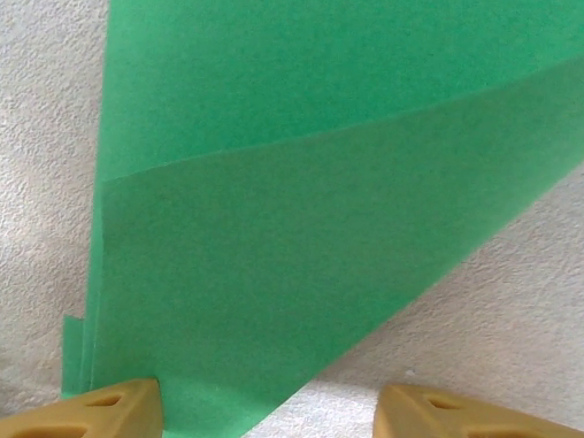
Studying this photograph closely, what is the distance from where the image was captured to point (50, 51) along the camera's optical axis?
72 mm

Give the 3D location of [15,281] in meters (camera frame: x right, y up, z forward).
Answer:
(-0.055, -0.012, 0.088)

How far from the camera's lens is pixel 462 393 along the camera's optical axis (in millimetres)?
86

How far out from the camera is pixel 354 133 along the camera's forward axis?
71mm

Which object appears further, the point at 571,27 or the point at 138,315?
the point at 138,315

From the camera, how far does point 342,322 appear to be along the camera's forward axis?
0.08 m

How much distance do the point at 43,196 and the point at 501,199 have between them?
79mm

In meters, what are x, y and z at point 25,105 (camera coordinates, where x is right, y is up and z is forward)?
(-0.045, 0.019, 0.075)

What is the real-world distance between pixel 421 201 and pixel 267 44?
34 millimetres

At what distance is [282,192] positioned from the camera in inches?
2.95

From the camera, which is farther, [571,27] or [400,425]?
[400,425]

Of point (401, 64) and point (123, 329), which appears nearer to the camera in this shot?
point (401, 64)

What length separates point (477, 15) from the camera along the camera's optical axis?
0.06 meters

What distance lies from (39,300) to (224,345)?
39 millimetres

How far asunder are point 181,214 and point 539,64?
5.9 cm

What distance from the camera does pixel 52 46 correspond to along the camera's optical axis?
71 mm

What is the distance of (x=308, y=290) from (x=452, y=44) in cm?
4.5

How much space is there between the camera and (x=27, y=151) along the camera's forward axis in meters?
0.08

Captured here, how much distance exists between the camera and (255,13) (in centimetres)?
6.6

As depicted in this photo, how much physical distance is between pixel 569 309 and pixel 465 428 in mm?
28

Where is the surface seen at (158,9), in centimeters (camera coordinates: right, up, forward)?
(-2.0, 3.1, 6.8)
